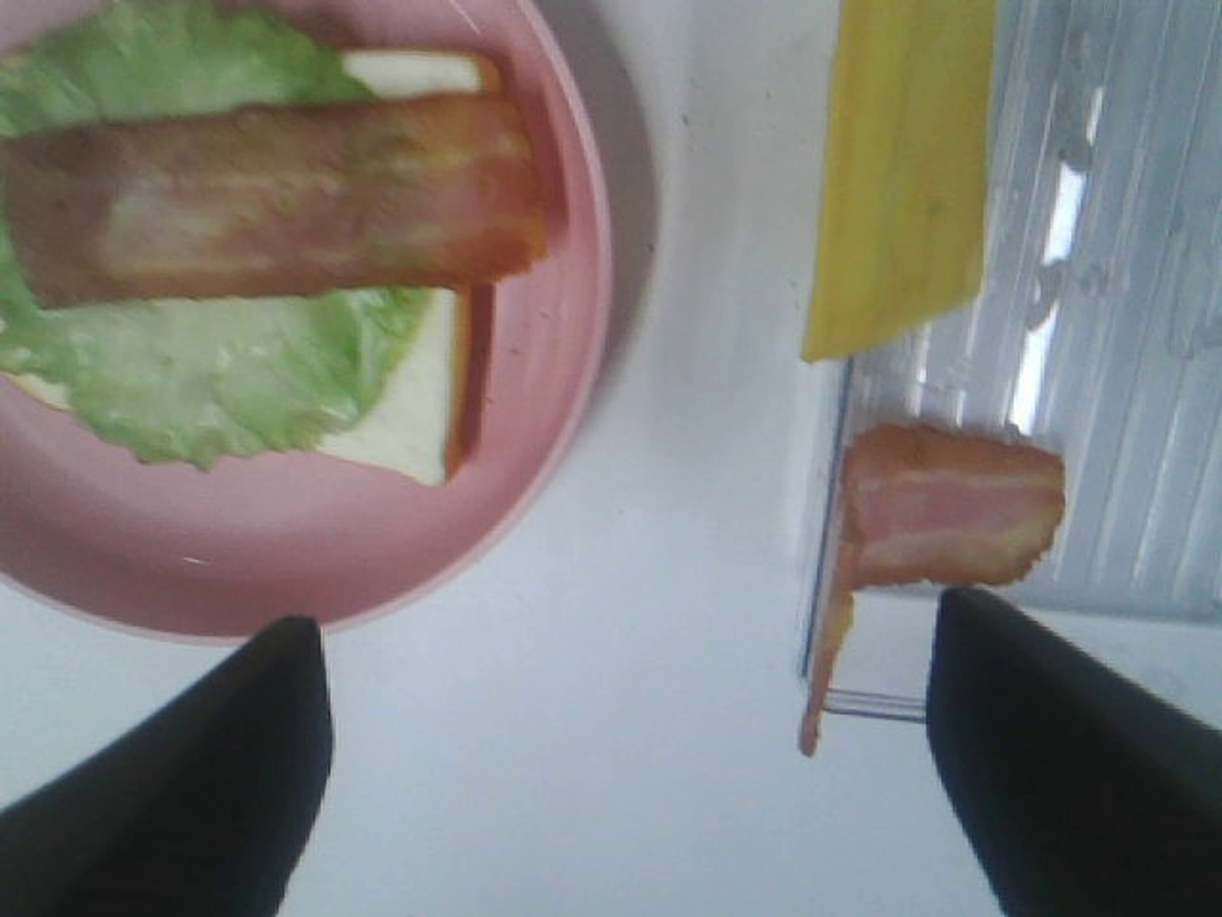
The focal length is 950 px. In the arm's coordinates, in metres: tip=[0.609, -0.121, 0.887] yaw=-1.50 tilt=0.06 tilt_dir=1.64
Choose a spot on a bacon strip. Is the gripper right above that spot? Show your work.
Bacon strip: pixel (944, 507)
Going straight down, the gripper lands at: (631, 341)
Gap right in the picture ≈ 0.082 m
Gap up in the picture ≈ -0.035 m
Picture right, in the arm's axes = (cos(yaw), sin(yaw)) = (cos(-1.50), sin(-1.50)) = (0.071, -0.997)
Picture up, in the arm's axes = (-sin(yaw), cos(yaw)) = (0.997, 0.071)
Move = gap right × picture right + gap up × picture up = 0.082 × (0.071, -0.997) + (-0.035) × (0.997, 0.071) = (-0.029, -0.084) m
New position = tip + move = (0.609, -0.121) + (-0.029, -0.084) = (0.580, -0.205) m
Length of the move = √((-0.029)² + (-0.084)²) = 0.089 m
Lined up (within 0.02 m)? 0.089 ≥ 0.02, so no
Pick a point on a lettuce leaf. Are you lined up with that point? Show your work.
Lettuce leaf: pixel (180, 381)
Going straight down, the gripper lands at: (631, 341)
Gap right in the picture ≈ -0.111 m
Gap up in the picture ≈ -0.004 m
Picture right, in the arm's axes = (cos(yaw), sin(yaw)) = (cos(-1.50), sin(-1.50)) = (0.071, -0.997)
Picture up, in the arm's axes = (-sin(yaw), cos(yaw)) = (0.997, 0.071)
Move = gap right × picture right + gap up × picture up = -0.111 × (0.071, -0.997) + (-0.004) × (0.997, 0.071) = (-0.012, 0.110) m
New position = tip + move = (0.609, -0.121) + (-0.012, 0.110) = (0.597, -0.011) m
Length of the move = √((-0.012)² + 0.110²) = 0.111 m
Lined up (within 0.02 m)? 0.111 ≥ 0.02, so no
